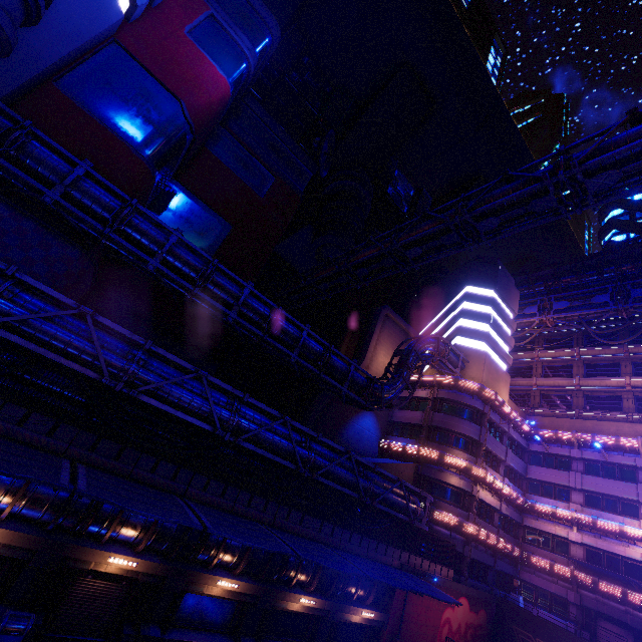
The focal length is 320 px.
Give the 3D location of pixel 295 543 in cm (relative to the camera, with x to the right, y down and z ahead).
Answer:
(-116, 1008, 1456)

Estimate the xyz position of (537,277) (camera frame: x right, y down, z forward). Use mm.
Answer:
(32746, -6610, 48625)

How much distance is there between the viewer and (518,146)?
208 feet

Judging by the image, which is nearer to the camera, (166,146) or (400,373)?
(166,146)

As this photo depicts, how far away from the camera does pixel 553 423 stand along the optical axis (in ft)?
121

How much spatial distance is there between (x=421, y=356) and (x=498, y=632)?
23518mm

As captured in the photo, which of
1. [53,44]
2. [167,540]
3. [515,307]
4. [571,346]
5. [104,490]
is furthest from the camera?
[571,346]

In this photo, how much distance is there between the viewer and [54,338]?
1156 cm

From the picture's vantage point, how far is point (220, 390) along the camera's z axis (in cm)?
1708

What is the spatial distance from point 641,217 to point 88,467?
99.7 m

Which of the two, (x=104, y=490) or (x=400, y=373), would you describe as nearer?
(x=104, y=490)

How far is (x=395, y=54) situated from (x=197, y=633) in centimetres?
7108

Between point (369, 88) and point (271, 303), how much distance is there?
56.2 m

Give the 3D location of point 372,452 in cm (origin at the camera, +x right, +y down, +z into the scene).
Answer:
(550, 1405, 3419)

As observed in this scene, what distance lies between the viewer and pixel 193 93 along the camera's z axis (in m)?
22.3

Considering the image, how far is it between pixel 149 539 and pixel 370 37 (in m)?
68.5

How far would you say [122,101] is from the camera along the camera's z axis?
19.6 meters

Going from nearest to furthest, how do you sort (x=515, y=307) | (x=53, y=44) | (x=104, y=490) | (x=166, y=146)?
1. (x=104, y=490)
2. (x=53, y=44)
3. (x=166, y=146)
4. (x=515, y=307)

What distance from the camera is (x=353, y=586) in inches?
774

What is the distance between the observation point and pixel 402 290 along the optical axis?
61906 millimetres

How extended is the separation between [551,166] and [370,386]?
58.3 ft

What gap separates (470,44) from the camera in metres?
56.1

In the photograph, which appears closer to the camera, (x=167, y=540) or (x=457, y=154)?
(x=167, y=540)
